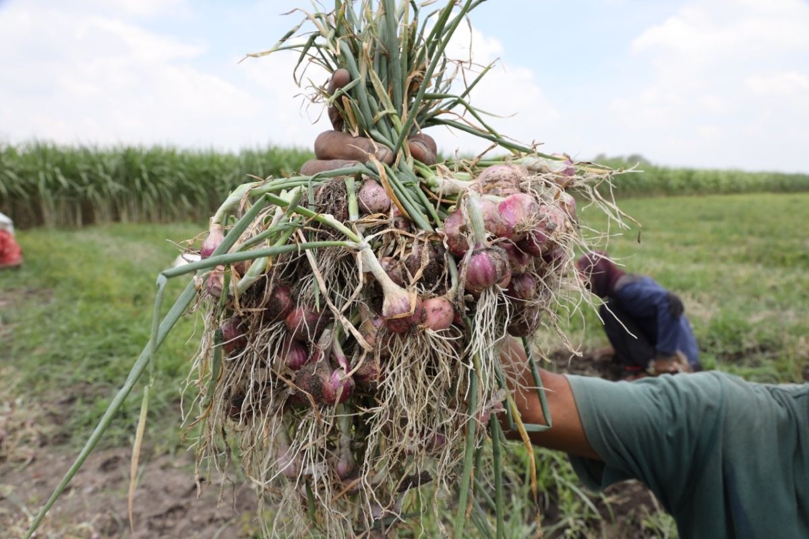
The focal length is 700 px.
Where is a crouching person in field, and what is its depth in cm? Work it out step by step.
Position in the image: (640, 319)
Edges: (586, 255), (683, 371)
Size in the image = √((683 − 586)² + (371 − 255)²) = 151 px
Actual size ≈ 84.9 cm
Depth = focal length × actual size ÷ size in the image = 700 × 84.9 ÷ 151 = 393.6 cm
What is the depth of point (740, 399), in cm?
158.0
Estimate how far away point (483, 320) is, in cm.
109.5
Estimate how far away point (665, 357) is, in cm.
371.6
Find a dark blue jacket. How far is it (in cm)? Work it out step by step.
Position in the image: (656, 314)
Edges: (622, 277), (699, 364)
Size in the image = √((699 − 622)² + (364 − 277)²) = 116 px
Actual size ≈ 64.1 cm
Depth = focal length × actual size ÷ size in the image = 700 × 64.1 ÷ 116 = 386.8 cm
